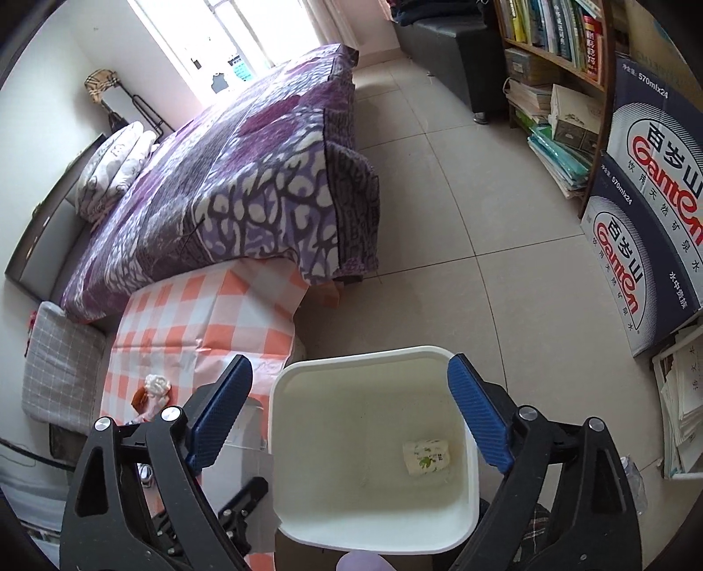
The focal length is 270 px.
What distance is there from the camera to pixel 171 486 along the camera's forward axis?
3.9 cm

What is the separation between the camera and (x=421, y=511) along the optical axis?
0.883 ft

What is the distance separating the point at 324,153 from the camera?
1.310ft

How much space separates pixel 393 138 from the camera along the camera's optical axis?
36.94 inches

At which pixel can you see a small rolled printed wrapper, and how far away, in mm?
(427, 457), 354 mm

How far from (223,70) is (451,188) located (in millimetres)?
2556

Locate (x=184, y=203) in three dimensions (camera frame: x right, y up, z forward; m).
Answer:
(-0.357, 0.179, 0.482)

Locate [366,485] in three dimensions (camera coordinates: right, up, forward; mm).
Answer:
(24, -332, 364)

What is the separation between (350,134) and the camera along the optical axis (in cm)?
52.8

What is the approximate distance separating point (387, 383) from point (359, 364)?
0.158ft

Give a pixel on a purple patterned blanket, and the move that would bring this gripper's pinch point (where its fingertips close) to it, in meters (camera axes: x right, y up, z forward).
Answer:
(246, 175), offset (-0.181, 0.227, 0.284)

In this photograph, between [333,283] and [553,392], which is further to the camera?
[333,283]

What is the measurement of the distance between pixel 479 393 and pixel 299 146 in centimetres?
43.8

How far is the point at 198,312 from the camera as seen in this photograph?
16.58 inches

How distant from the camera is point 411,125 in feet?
3.101

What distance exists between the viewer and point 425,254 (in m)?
0.635

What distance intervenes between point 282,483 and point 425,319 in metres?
0.419

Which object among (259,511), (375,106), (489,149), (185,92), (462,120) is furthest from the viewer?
(185,92)

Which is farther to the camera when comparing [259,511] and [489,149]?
[489,149]
